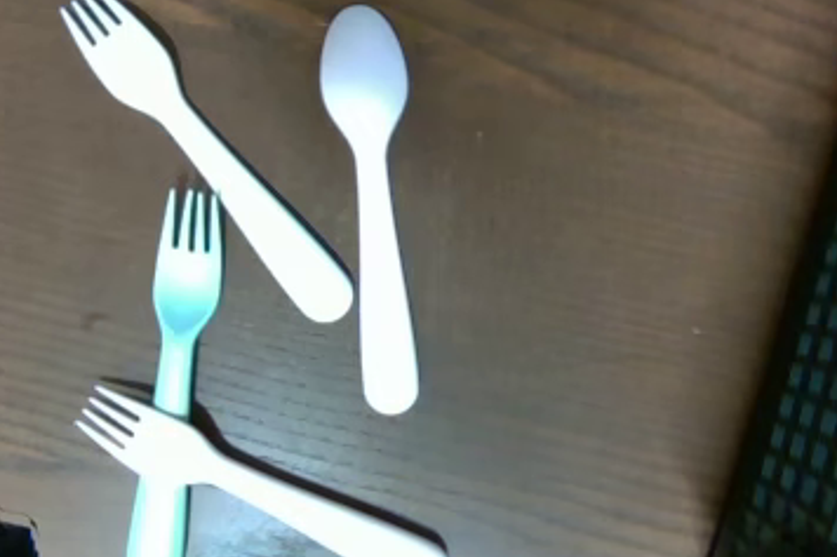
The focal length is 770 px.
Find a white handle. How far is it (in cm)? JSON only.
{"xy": [299, 262], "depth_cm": 30.1}
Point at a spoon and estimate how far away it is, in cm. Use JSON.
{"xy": [363, 69], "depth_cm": 29.6}
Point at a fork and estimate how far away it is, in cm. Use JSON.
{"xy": [128, 57], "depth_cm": 29.1}
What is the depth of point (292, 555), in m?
0.313
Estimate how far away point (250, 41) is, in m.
0.300
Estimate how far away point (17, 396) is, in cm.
30.5
